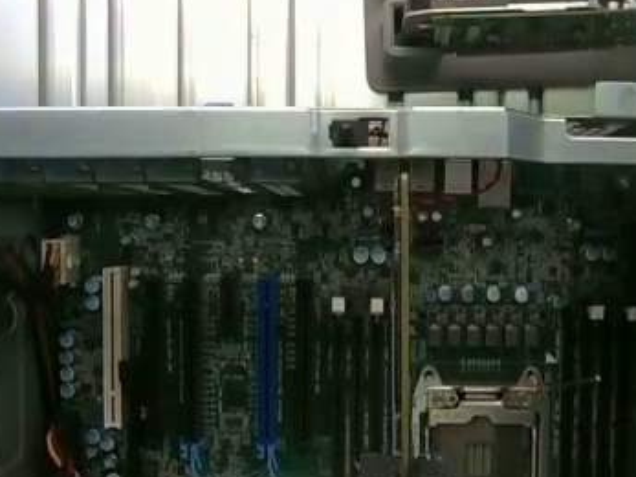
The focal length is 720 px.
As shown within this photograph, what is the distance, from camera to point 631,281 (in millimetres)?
383

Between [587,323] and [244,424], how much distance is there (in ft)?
0.64

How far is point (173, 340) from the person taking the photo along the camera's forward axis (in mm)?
400

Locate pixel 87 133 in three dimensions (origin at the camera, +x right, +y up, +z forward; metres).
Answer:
(-0.077, 0.035, 0.250)

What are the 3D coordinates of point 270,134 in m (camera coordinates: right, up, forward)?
(-0.016, 0.035, 0.246)

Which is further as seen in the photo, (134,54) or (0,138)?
(134,54)

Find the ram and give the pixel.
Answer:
(405, 309)

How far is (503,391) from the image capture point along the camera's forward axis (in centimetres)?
38.4

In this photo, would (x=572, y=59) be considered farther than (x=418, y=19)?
Yes

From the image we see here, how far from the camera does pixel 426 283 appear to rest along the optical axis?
391mm

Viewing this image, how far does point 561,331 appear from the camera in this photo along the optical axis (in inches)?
15.19

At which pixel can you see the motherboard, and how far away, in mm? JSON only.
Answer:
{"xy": [220, 362], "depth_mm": 399}

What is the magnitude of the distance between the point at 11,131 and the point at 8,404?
17.2 cm

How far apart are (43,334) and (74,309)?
2.2 cm

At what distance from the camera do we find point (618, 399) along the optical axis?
15.08 inches

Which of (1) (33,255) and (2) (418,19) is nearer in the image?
(2) (418,19)

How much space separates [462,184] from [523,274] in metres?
0.07

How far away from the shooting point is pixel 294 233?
0.40m

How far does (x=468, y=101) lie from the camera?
16.00 inches
